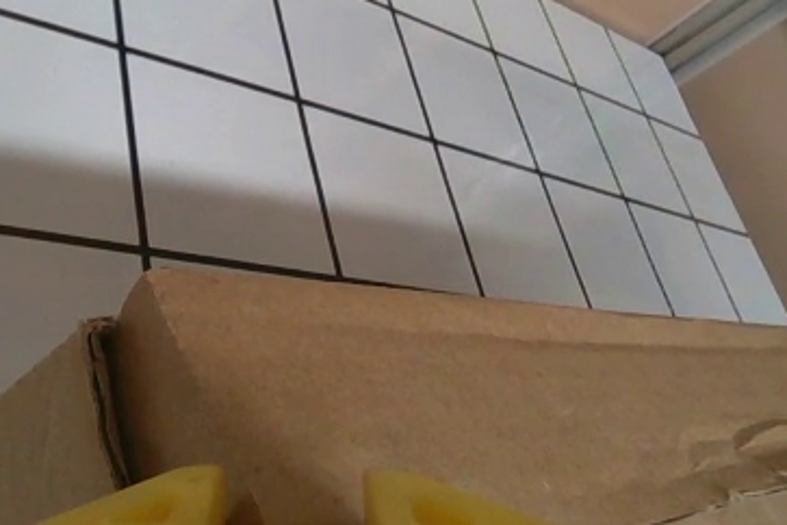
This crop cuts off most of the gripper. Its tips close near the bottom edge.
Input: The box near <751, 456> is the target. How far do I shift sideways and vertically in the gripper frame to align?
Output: It's 9.4 cm right and 5.1 cm down.
